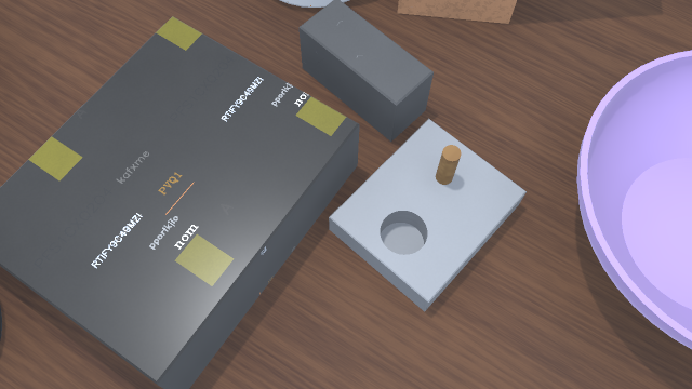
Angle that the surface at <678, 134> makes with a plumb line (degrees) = 48
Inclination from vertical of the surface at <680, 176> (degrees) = 90
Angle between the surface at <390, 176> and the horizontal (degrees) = 0
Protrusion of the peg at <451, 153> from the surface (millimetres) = 22
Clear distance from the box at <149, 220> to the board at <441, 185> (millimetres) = 7
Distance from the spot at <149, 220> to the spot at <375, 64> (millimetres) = 119
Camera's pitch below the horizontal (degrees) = 65
